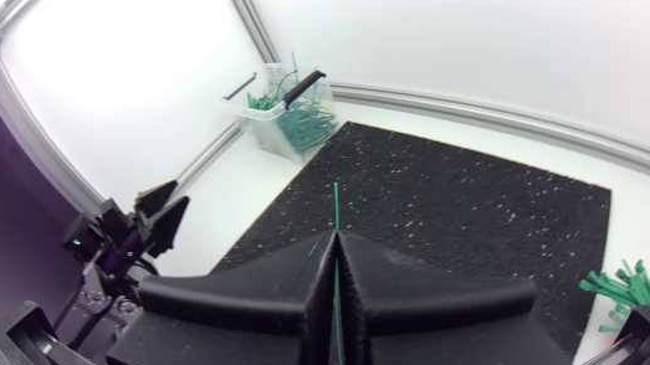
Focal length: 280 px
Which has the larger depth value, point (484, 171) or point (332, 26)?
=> Point (332, 26) is further.
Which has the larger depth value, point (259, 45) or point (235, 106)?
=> Point (259, 45) is further.
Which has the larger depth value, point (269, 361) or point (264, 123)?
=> Point (264, 123) is further.
